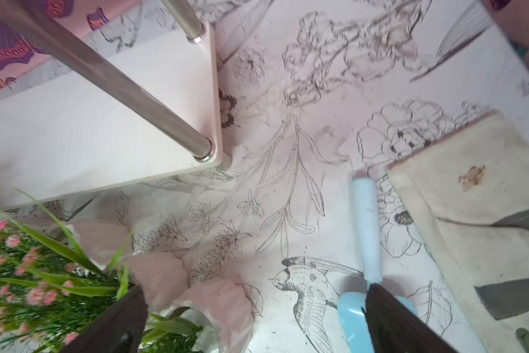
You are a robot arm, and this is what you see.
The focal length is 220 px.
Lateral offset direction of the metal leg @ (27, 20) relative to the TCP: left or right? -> left
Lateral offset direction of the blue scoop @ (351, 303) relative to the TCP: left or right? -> right
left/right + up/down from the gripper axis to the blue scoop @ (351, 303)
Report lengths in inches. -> 3.9 in right, 5.1 in down
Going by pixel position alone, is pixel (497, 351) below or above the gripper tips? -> below
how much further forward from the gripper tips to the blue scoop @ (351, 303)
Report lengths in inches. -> 3.5 in
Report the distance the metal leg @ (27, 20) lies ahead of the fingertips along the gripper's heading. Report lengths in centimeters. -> 5.7 cm
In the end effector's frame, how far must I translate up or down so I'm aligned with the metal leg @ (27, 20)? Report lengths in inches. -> 3.9 in up
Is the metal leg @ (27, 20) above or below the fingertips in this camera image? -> above
